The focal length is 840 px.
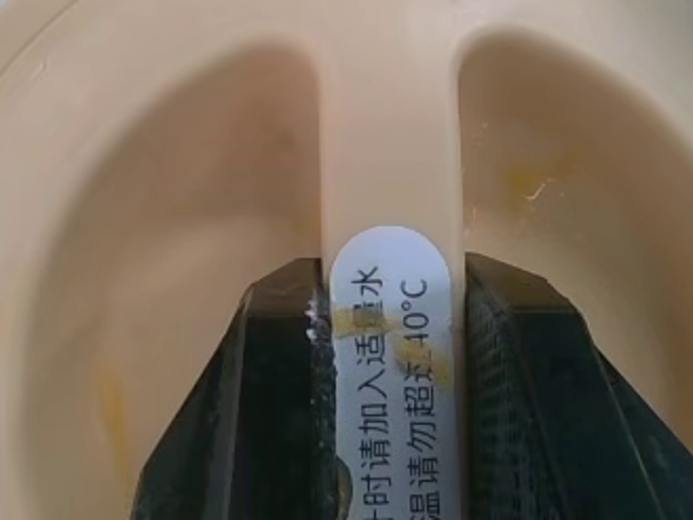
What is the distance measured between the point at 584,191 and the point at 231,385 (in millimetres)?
63

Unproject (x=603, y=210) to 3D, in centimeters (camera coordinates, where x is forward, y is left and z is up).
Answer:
(11.5, -3.5, 0.7)

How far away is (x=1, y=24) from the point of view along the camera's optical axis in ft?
0.345

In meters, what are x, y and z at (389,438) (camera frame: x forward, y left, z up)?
(0.084, -0.004, -0.018)

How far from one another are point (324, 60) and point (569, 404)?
0.172ft

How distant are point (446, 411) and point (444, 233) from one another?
0.064ft

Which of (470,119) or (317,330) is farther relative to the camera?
(470,119)

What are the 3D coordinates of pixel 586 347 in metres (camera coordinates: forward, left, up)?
(0.077, -0.022, -0.008)

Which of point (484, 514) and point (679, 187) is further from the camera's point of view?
point (679, 187)

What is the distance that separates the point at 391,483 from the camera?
0.272 ft

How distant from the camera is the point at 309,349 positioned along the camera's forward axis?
78mm

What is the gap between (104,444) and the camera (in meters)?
0.108

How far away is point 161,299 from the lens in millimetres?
114

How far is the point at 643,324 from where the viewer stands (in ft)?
0.378

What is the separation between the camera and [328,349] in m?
0.085

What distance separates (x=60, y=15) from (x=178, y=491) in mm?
68

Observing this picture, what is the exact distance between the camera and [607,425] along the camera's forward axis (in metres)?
0.069

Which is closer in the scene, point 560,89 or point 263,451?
point 263,451

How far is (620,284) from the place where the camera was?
0.117 m

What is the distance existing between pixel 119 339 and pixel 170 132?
29 mm

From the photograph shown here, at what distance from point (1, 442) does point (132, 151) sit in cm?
3.8
